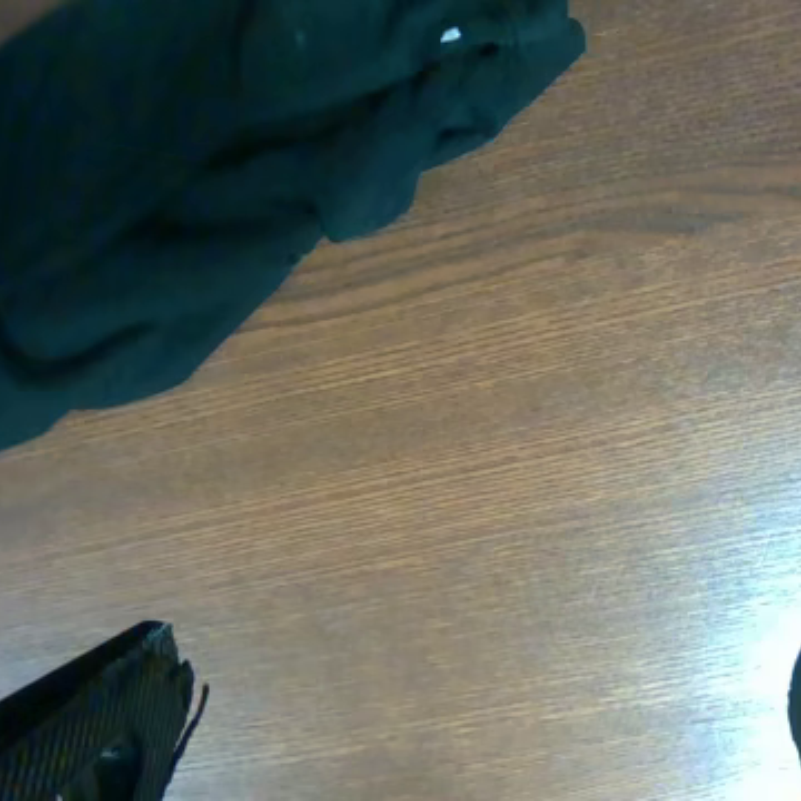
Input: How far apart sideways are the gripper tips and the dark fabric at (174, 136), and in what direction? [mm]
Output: Roughly 120 mm to the left.
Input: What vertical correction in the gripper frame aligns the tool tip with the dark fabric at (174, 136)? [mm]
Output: Shift 48 mm up.
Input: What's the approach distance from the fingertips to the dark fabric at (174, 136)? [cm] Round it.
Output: 22 cm forward.
